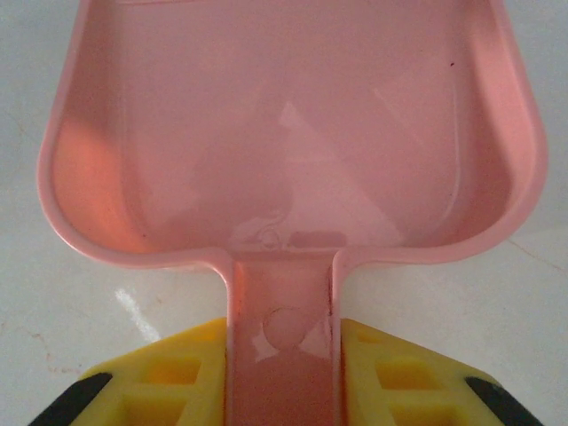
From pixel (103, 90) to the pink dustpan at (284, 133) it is 6.6 cm.
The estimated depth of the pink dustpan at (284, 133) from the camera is 12.4 cm.
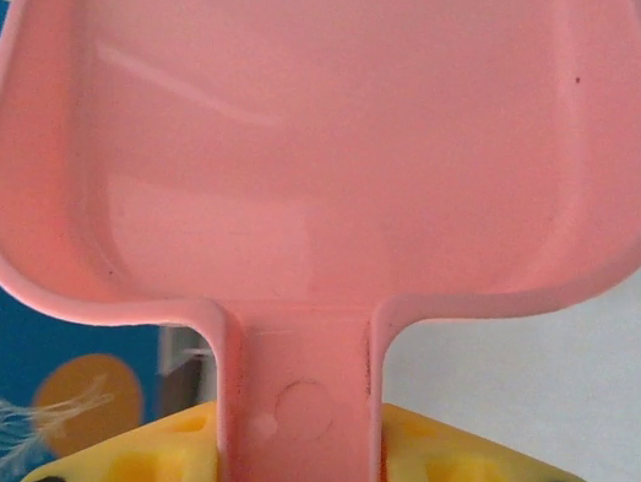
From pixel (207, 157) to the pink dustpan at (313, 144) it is 2.7 cm.
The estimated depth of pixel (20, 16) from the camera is 10.7 cm.
